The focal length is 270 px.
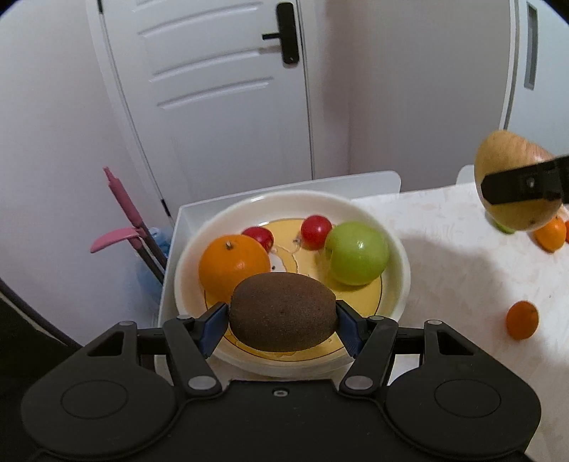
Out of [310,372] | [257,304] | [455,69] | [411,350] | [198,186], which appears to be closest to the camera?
[411,350]

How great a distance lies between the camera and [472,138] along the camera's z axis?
16.64 inches

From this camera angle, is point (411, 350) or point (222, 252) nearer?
point (411, 350)

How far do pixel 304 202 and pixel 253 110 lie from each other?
2.932 feet

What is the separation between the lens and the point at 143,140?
98.8 cm

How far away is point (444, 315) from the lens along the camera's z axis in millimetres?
199

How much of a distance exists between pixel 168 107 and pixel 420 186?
987 mm

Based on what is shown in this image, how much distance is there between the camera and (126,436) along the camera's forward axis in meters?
0.037

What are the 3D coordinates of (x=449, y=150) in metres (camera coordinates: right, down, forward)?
(0.404, -0.229, 0.515)

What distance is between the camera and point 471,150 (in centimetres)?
43.8

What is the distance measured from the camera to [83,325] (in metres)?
0.561

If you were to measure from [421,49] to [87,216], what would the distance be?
3.509ft

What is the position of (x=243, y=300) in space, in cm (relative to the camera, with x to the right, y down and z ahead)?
(-1.9, 2.7, 13.3)

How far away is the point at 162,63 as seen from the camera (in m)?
0.779

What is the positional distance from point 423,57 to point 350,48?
48.1 cm

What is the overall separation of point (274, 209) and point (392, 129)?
693 millimetres

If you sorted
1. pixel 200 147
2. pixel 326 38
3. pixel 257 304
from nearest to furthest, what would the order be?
pixel 257 304 → pixel 326 38 → pixel 200 147

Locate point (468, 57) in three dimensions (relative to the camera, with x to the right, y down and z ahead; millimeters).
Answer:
(380, -384, 330)

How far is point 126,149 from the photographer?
0.967 metres

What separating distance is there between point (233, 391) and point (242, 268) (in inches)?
5.63

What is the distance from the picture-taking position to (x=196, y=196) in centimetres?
124.4

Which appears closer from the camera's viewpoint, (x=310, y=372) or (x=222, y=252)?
(x=310, y=372)

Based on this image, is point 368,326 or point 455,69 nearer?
point 368,326
